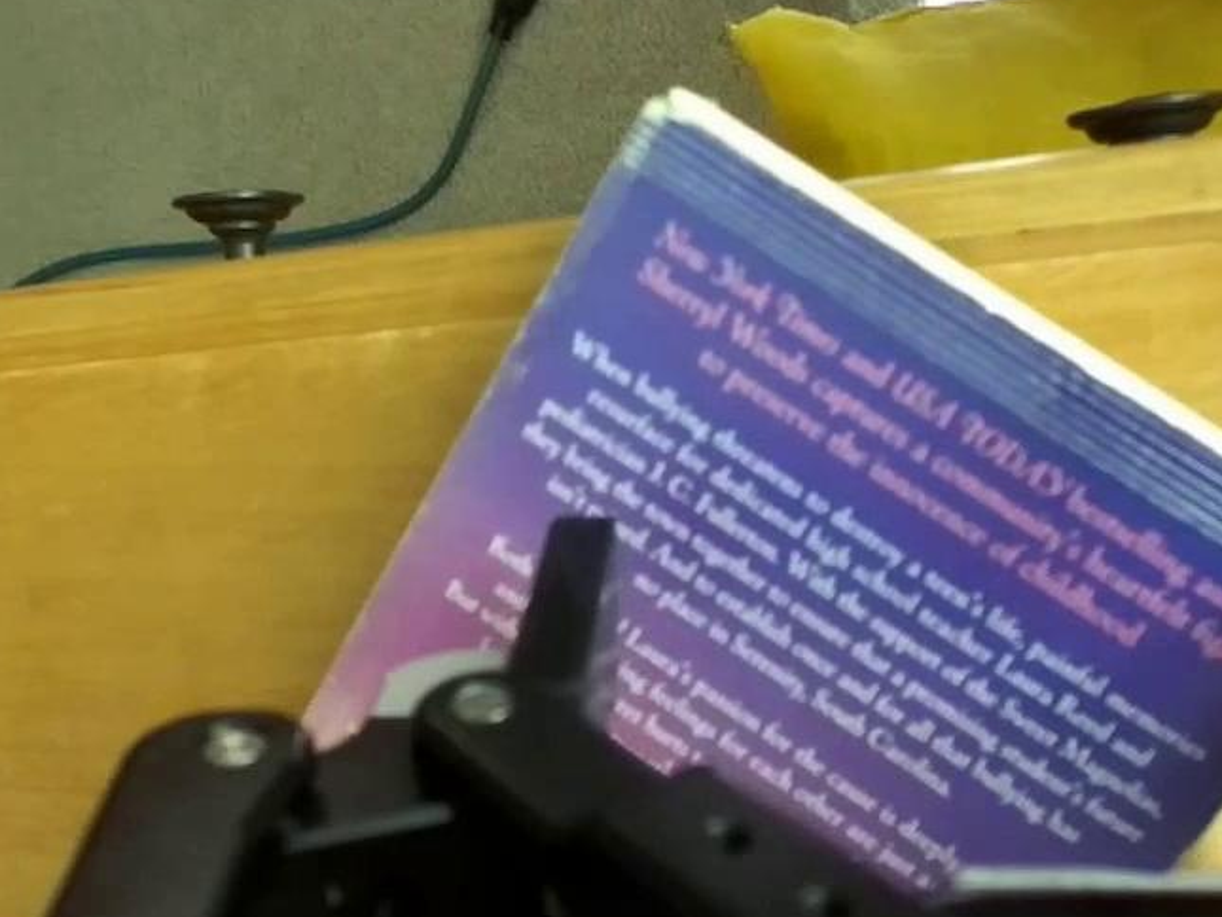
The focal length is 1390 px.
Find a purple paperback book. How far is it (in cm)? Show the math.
Location: (993, 592)
Endpoints: (479, 405), (1213, 815)
Span in pixels = sqrt((1213 - 479)**2 + (815 - 405)**2) = 841 px
Real span ~ 10.0 cm
Depth = focal length * real span / span in pixels = 1390 * 10.0 / 841 = 16.5 cm
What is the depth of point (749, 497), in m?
0.165
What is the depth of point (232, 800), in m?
0.101
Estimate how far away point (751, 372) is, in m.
0.163
